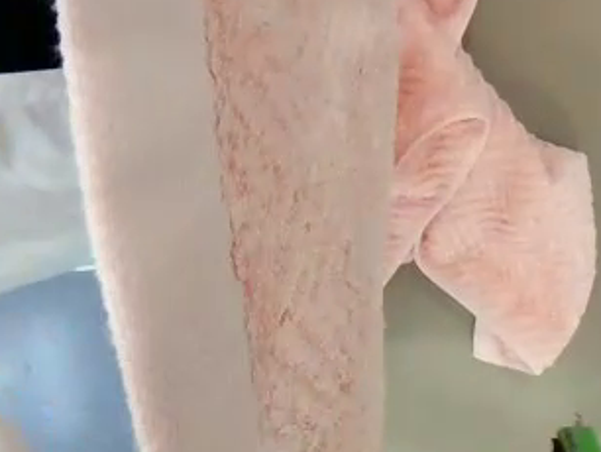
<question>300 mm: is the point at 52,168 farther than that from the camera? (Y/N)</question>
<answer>Y</answer>
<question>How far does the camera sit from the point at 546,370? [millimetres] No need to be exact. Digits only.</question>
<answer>500</answer>
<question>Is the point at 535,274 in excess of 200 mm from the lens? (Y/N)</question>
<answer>Y</answer>
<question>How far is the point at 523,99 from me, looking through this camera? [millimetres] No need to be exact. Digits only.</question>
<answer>465</answer>
